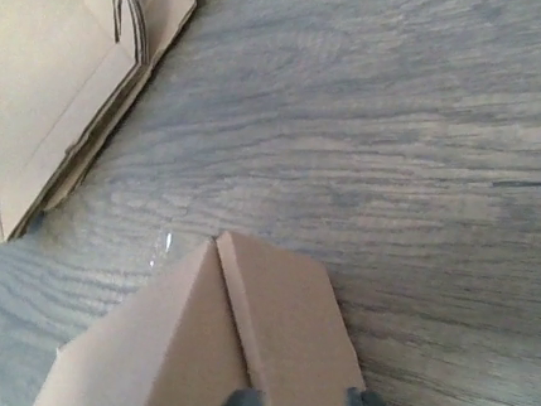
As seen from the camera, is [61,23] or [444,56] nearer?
[444,56]

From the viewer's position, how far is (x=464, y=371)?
0.537 ft

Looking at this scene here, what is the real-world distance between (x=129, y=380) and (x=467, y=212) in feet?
0.43

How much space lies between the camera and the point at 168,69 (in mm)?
364

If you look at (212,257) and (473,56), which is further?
(473,56)

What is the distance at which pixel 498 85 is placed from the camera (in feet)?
0.63

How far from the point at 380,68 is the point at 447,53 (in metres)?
0.03

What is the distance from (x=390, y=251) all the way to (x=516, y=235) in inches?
1.94

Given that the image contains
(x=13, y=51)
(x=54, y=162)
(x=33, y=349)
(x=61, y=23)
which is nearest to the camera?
(x=33, y=349)

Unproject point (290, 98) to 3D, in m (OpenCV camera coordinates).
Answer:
(0.011, -0.055, 0.269)

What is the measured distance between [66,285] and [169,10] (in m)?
0.22

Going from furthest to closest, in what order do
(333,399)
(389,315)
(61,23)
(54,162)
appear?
(61,23), (54,162), (389,315), (333,399)

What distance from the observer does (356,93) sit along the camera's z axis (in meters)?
0.24

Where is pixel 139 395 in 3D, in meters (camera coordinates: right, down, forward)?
(-0.033, 0.048, 0.121)

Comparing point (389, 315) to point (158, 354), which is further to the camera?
point (389, 315)

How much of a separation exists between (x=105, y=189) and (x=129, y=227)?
5.3 cm

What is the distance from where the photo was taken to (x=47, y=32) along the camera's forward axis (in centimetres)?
49.5

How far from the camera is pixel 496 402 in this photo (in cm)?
15.4

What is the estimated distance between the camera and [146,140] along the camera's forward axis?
35.3 cm

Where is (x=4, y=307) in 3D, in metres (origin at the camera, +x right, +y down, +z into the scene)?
(-0.225, 0.088, 0.419)

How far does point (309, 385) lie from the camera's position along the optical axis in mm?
150

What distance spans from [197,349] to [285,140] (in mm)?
149

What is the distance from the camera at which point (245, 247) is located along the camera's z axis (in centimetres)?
16.7
